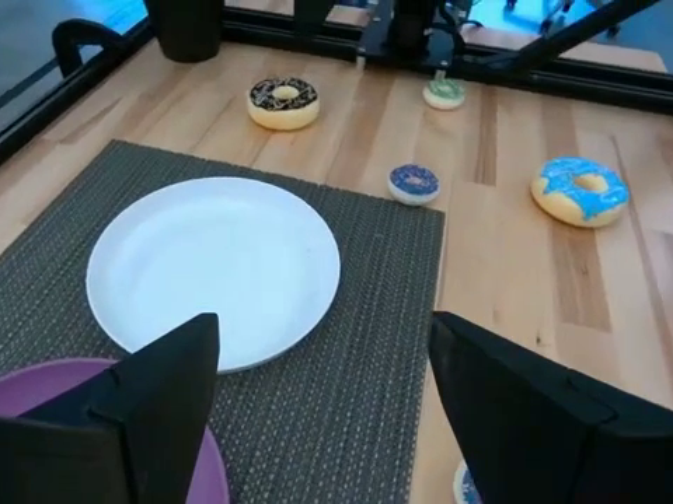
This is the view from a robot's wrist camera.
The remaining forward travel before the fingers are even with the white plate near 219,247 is 10.7 inches.
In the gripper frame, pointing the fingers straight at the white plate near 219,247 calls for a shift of 2.7 inches left and 2.8 inches down.
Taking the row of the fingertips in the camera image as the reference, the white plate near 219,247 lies above it.
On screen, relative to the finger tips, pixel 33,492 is lower.
